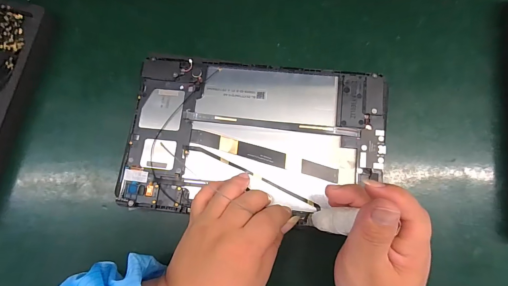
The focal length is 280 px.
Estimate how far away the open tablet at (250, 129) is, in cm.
27.0
